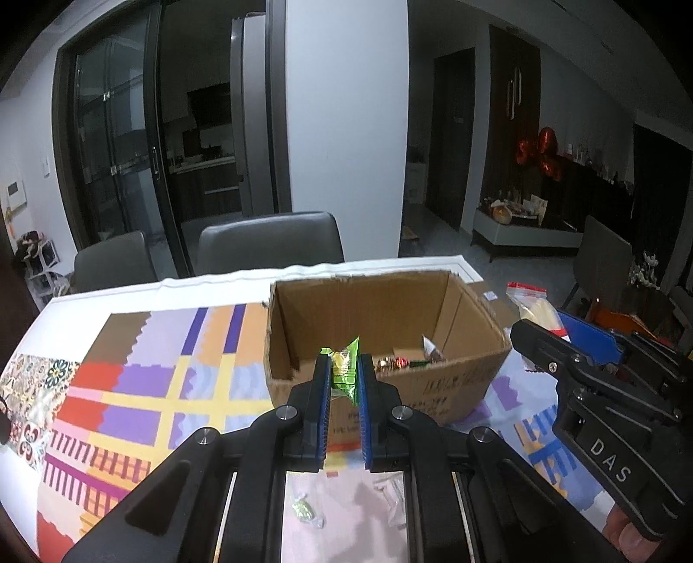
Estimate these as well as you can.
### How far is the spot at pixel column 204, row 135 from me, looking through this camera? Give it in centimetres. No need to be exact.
273 centimetres

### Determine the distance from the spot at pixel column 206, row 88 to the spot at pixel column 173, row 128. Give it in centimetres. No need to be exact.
74 centimetres

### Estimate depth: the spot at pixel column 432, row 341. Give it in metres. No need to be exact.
0.40 metres

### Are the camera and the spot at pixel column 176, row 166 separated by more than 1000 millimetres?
yes

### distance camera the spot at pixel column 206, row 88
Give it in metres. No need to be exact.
2.21 metres

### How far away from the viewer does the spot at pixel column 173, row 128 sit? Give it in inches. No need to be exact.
99 inches

